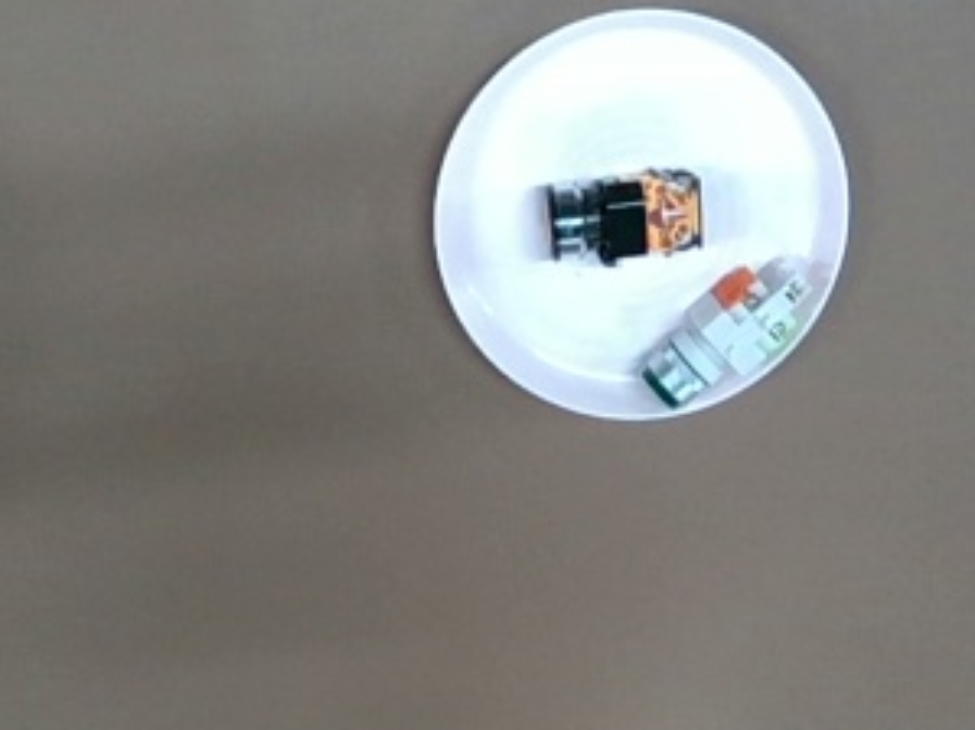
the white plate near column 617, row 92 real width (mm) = 185
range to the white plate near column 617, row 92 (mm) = 556
